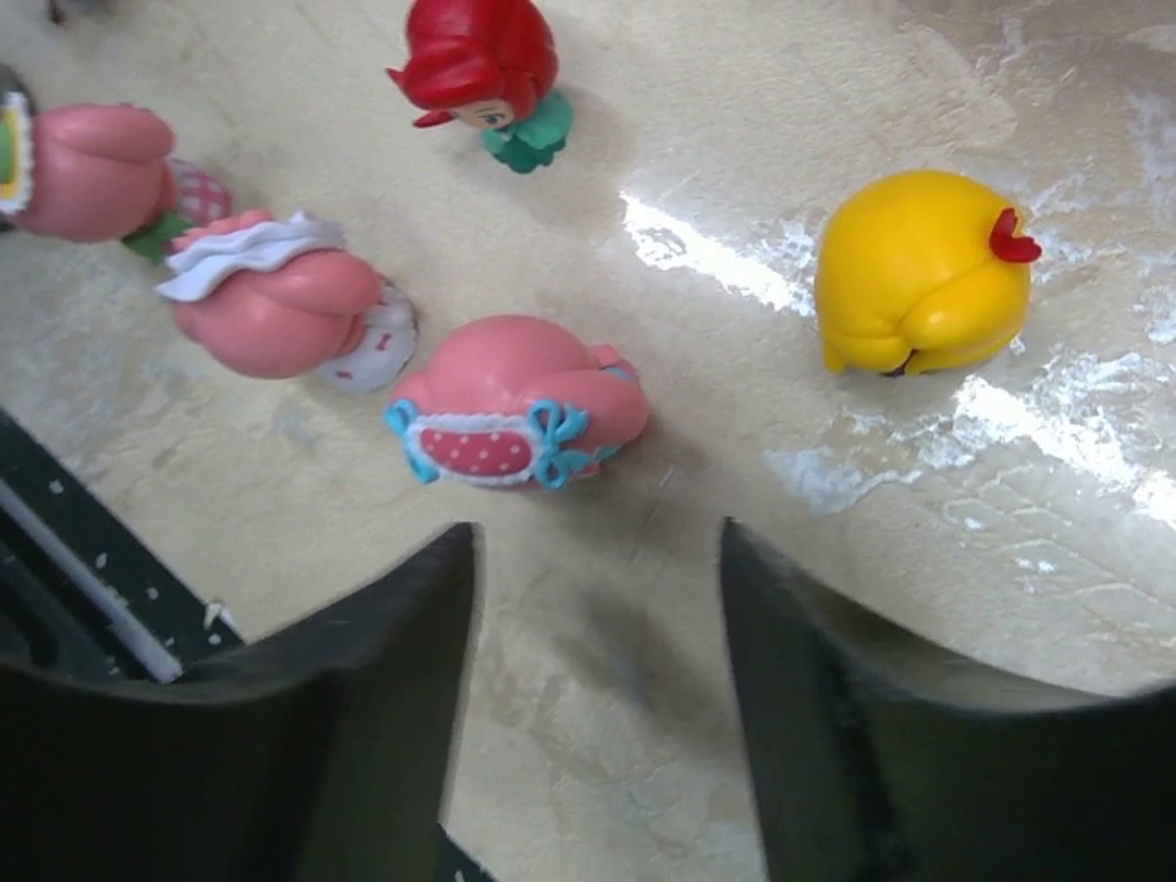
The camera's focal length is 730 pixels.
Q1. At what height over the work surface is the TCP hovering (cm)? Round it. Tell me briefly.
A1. The fingertips are 4 cm off the work surface.

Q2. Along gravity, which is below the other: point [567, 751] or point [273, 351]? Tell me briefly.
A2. The one that's lower is point [567, 751].

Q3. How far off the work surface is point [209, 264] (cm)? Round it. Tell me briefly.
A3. Relative to the work surface, the height of point [209, 264] is 6 cm.

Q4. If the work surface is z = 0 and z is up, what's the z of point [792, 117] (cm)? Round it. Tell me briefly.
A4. Point [792, 117] is 0 cm above the work surface.

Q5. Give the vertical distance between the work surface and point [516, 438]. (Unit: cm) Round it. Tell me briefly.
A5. Measured up from the work surface, point [516, 438] is at 5 cm.

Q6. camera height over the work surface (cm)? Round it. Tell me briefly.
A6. The camera is 18 cm above the work surface.

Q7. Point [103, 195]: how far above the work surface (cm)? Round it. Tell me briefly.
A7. Relative to the work surface, the height of point [103, 195] is 4 cm.

